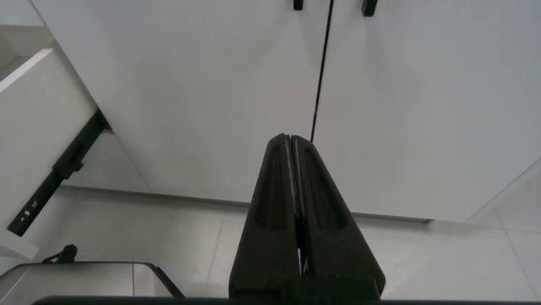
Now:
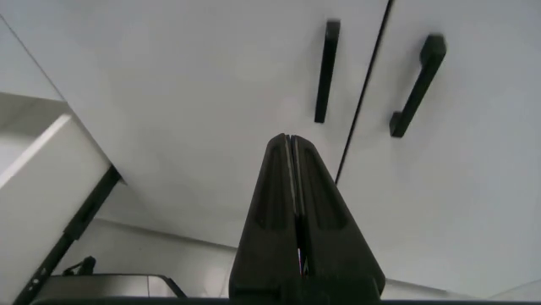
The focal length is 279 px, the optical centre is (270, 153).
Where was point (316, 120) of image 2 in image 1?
[295, 8]
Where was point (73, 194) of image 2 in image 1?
[60, 133]
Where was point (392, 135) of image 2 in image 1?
[364, 15]
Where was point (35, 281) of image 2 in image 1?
[27, 213]
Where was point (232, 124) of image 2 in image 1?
[215, 30]
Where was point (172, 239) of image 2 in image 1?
[163, 205]
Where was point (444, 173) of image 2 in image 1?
[415, 64]
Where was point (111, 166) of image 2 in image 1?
[97, 110]
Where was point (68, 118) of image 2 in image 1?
[50, 50]
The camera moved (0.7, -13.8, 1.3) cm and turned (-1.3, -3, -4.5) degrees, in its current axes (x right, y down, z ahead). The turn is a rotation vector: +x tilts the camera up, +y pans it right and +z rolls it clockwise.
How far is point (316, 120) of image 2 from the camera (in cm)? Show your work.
Same point in image 1: (295, 8)
Lens distortion: small
With the camera's turn undone = (295, 8) rotated by (1.3, 3, 4.5) degrees = (322, 2)
Parallax in y = 2 - 120 = -118 px
Pixels from centre = 2 - 153 = -151 px
Depth = (focal length * move down - pixels from centre * move ahead) / parallax = (279 * (-13.8) - (-151) * 1.3) / (-118) = (-3850.2 - (-196.3)) / (-118) = -3653.9 / (-118) = 31.0 cm
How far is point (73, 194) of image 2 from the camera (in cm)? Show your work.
Same point in image 1: (60, 133)
Lens distortion: small
With the camera's turn undone = (60, 133) rotated by (1.3, 3, 4.5) degrees = (84, 112)
Parallax in y = 112 - 194 = -82 px
Pixels from centre = 112 - 153 = -41 px
Depth = (focal length * move down - pixels from centre * move ahead) / parallax = (279 * (-13.8) - (-41) * 1.3) / (-82) = (-3850.2 - (-53.3)) / (-82) = -3796.9 / (-82) = 46.3 cm
